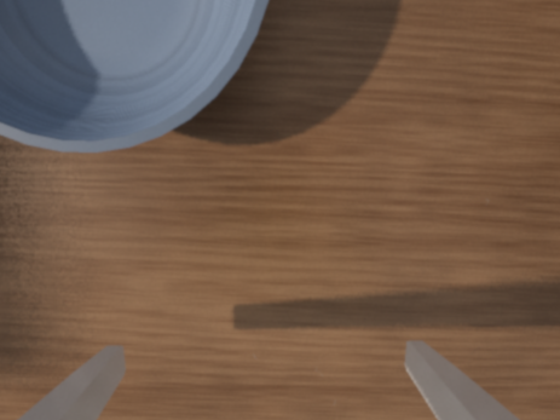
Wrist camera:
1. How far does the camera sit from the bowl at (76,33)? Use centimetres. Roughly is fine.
The depth is 11 centimetres.
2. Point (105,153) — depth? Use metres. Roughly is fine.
Roughly 0.12 metres from the viewpoint.
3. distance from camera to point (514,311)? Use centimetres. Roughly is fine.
The camera is 13 centimetres from point (514,311).
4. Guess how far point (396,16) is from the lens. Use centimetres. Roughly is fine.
That's 12 centimetres.
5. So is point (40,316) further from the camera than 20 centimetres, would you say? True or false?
False
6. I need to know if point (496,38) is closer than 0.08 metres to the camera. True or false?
False
